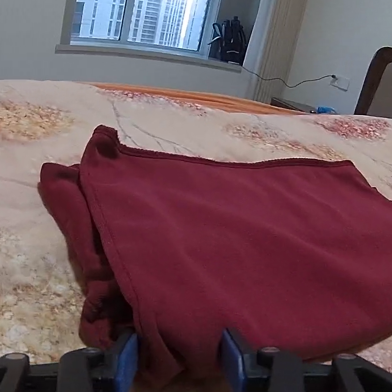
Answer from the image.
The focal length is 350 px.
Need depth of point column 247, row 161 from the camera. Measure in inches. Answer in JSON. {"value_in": 18.6}
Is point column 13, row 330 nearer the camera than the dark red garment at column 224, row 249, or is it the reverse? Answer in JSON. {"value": "point column 13, row 330"}
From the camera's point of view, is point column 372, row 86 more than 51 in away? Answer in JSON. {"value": true}
